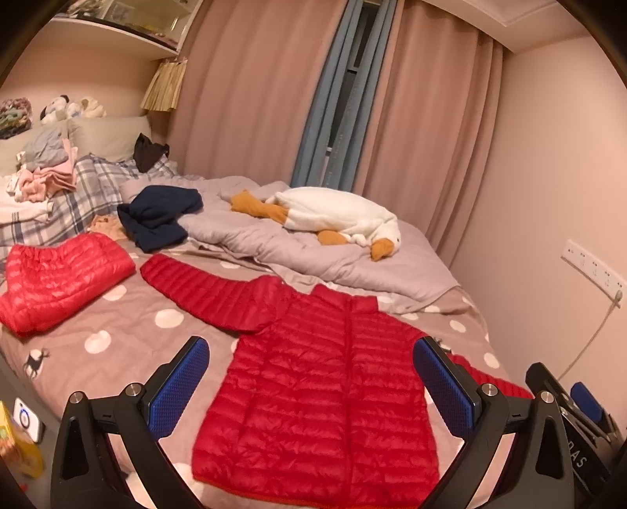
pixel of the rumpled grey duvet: 306,251
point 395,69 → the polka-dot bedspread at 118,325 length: 185.4cm.
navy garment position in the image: 157,215
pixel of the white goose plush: 337,215
